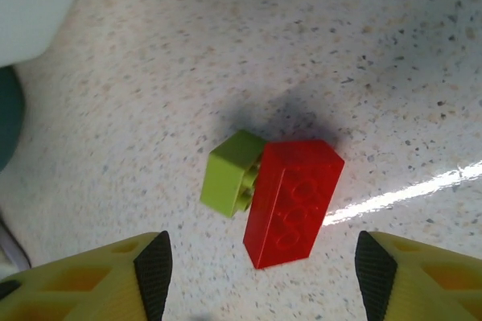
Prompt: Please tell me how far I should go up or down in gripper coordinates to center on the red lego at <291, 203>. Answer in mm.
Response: Down: 20 millimeters.

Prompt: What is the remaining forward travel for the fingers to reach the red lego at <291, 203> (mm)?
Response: Approximately 45 millimeters.

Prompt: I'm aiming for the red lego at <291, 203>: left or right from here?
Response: Right.

